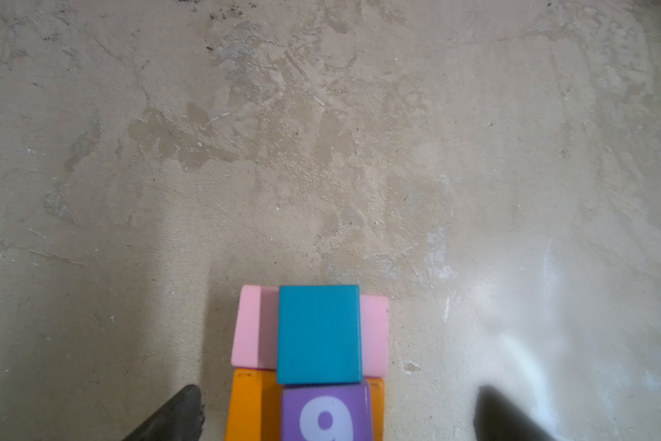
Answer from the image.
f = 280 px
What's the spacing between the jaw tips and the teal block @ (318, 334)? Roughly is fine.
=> ~2 cm
